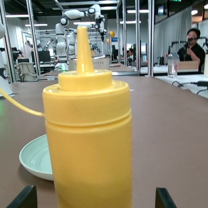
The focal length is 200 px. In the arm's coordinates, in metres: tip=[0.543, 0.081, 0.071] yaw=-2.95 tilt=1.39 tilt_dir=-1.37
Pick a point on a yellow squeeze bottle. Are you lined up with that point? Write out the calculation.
Yellow squeeze bottle: pixel (88, 164)
Spot straight below the gripper: (98, 191)
Gap right in the picture ≈ -0.002 m
Gap up in the picture ≈ -0.026 m, after correcting for the viewing angle (in raw pixels, the point is above the landing spot)
Picture right, in the arm's axes = (cos(yaw), sin(yaw)) = (cos(-2.95), sin(-2.95)) = (-0.982, -0.190)
Picture up, in the arm's axes = (-sin(yaw), cos(yaw)) = (0.190, -0.982)
Move = gap right * picture right + gap up * picture up = -0.002 * (-0.982, -0.190) + (-0.026) * (0.190, -0.982) = (-0.003, 0.026) m
Target = tip + move = (0.543, 0.081) + (-0.003, 0.026) = (0.540, 0.107) m
Distance to move = sqrt((-0.003)^2 + 0.026^2) = 0.026 m
Lined up (within 0.02 m)? 0.026 >= 0.02, so no
